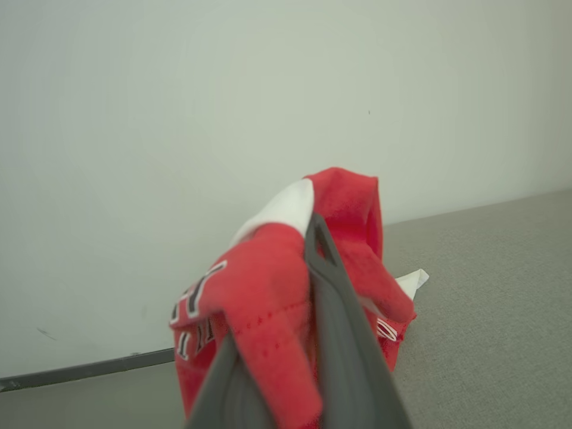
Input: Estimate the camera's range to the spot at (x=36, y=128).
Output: 51.6 centimeters
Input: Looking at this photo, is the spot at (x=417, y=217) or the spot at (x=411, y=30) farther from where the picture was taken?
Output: The spot at (x=417, y=217)
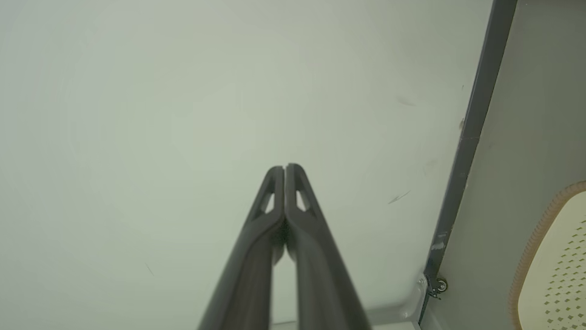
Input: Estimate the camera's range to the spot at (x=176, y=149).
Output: 57.4 centimeters
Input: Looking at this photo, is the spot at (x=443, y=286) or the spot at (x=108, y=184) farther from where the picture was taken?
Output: The spot at (x=443, y=286)
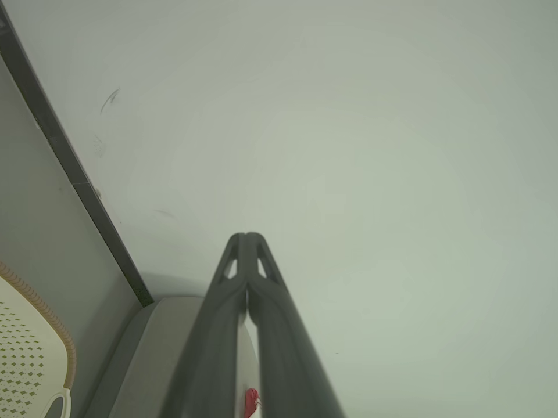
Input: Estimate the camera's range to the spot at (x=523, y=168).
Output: 55.0 centimeters
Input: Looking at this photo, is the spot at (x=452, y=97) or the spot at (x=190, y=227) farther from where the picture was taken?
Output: The spot at (x=190, y=227)
